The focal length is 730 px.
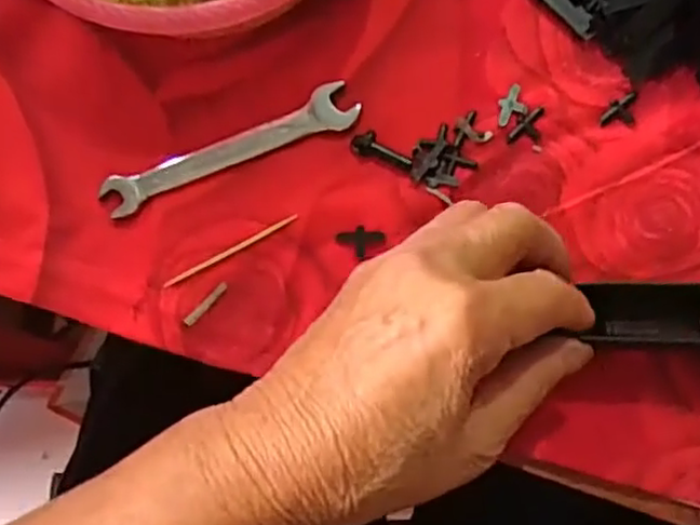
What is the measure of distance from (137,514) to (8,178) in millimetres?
180

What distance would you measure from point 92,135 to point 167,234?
0.196ft

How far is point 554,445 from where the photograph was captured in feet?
0.954

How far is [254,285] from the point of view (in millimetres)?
311

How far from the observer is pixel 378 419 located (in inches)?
8.72

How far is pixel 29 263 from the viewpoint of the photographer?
321mm

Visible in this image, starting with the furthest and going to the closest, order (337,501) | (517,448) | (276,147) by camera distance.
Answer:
(276,147) > (517,448) > (337,501)

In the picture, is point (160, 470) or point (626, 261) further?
point (626, 261)

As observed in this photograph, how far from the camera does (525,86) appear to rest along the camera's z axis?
1.065ft

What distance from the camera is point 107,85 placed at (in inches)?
13.20

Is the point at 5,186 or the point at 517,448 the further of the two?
the point at 5,186

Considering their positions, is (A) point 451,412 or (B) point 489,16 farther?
(B) point 489,16

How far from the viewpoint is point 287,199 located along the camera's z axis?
1.041ft

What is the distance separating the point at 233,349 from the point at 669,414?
18.0 cm

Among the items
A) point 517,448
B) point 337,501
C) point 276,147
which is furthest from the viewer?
point 276,147

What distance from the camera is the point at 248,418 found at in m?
0.233

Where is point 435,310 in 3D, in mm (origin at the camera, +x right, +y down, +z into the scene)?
(26, 15, 222)

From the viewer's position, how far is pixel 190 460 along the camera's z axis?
0.227 metres

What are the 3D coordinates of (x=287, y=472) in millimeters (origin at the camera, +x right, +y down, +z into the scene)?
(-18, 63, 220)

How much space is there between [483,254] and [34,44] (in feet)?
0.760

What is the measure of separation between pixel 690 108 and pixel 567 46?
6.1cm

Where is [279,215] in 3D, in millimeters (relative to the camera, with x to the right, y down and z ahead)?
(-30, -20, 315)

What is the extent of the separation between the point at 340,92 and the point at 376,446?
0.560 ft
